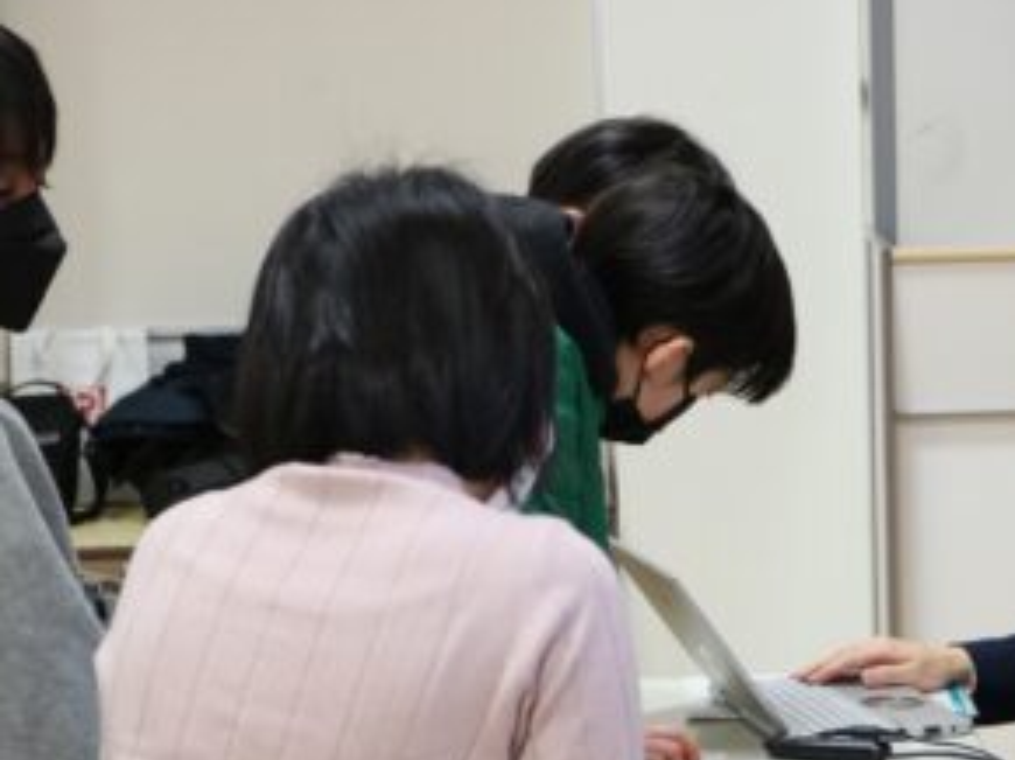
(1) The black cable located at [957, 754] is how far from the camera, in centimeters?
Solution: It's 227.3 centimeters away.
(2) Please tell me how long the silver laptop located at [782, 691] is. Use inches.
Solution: Maybe 13.5 inches.
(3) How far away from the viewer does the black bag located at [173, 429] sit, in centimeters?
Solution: About 352.6 centimeters from the camera.
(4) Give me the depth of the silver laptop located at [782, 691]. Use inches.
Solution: The silver laptop located at [782, 691] sits about 96.8 inches away.
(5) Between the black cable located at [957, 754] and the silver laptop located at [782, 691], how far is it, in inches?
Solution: Just about 9.7 inches.
